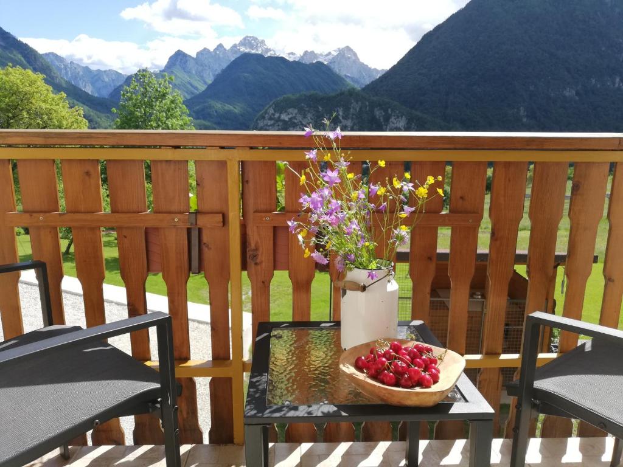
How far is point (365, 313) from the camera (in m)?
1.147
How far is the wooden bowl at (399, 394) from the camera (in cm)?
93.9
